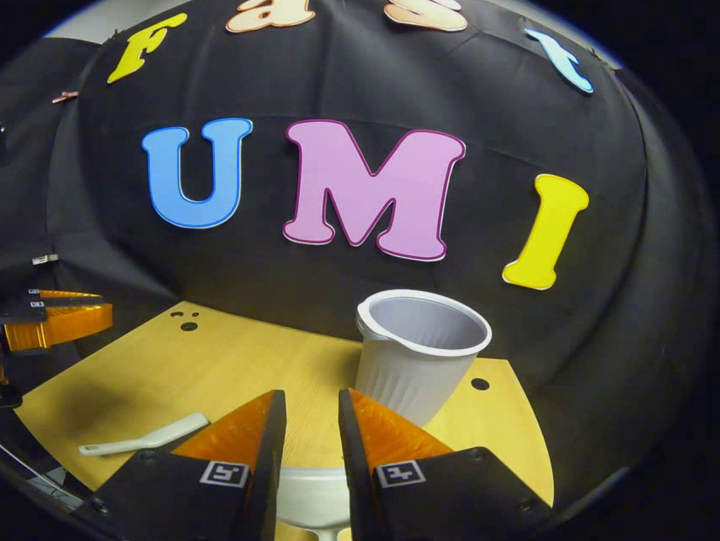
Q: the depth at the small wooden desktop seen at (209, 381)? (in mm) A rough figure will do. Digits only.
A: 482
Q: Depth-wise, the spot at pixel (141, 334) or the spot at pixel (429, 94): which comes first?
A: spot at pixel (429, 94)
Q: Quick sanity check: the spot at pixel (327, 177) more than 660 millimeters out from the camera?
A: no
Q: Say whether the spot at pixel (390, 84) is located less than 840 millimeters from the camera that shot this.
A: yes
